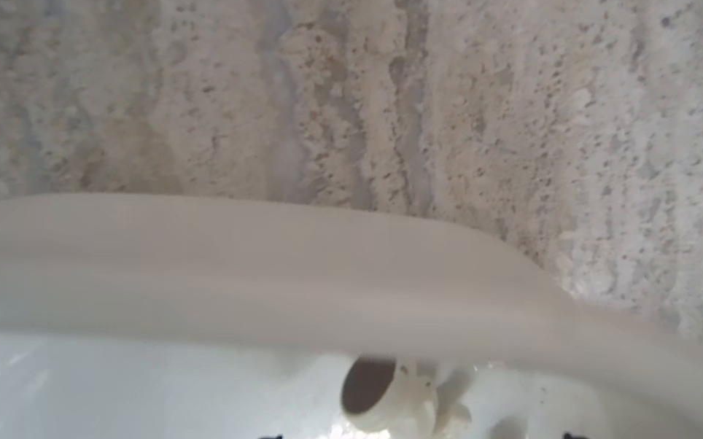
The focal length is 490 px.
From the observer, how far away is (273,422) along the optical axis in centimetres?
12.1

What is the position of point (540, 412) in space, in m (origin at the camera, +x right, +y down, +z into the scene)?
(0.048, 0.045, 0.119)

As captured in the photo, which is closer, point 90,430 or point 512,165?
point 512,165

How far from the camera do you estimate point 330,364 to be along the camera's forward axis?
0.379 feet

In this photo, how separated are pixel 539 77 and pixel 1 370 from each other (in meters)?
0.131

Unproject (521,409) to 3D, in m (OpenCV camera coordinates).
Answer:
(0.042, 0.043, 0.117)

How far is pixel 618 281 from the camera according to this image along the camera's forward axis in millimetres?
109

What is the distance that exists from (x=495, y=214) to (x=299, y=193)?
43 mm

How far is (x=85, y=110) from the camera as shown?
0.346ft

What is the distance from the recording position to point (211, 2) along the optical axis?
0.322ft

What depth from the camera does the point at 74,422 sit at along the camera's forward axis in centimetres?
12.4

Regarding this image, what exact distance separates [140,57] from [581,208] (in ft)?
0.317

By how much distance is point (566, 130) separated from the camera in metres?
0.100

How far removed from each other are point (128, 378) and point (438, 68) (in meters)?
0.093

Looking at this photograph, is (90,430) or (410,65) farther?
(90,430)

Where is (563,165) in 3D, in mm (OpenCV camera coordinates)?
(47, -11, 102)

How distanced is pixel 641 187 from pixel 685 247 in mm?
19

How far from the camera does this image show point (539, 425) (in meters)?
0.119

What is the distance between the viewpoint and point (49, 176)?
11.0 cm

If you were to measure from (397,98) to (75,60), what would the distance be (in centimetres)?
6.3
